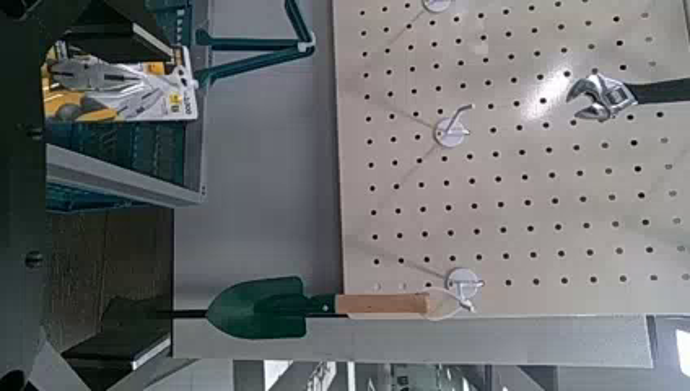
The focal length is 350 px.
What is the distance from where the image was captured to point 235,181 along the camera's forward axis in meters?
0.501

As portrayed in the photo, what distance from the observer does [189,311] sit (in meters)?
0.441

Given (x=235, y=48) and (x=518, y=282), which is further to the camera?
(x=518, y=282)

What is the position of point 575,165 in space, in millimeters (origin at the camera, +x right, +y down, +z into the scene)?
(253, -36, 387)

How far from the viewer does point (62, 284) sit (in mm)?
345

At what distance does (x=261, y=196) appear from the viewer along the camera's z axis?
1.612ft

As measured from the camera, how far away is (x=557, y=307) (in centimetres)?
37.4

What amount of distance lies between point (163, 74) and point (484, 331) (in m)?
0.445

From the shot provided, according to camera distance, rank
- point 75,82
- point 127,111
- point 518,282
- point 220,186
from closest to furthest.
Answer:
point 75,82
point 127,111
point 518,282
point 220,186

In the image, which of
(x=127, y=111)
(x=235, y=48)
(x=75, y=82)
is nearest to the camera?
(x=75, y=82)

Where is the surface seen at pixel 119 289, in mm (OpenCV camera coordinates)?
(-270, 109, 415)

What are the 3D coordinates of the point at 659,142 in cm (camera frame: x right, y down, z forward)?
(33.7, -6.0, 37.5)

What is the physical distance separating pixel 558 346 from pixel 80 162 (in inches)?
19.37

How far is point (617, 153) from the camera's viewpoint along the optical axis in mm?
381

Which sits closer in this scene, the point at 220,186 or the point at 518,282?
the point at 518,282

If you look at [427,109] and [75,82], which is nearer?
[75,82]

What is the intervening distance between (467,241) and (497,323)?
11.3cm

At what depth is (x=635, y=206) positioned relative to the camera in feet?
1.221

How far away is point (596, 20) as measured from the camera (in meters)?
0.401

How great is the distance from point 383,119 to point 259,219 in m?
0.215

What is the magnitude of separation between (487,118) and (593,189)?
13.8cm

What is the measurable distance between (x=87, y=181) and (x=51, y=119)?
0.101 meters

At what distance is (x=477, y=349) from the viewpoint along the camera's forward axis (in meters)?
0.423
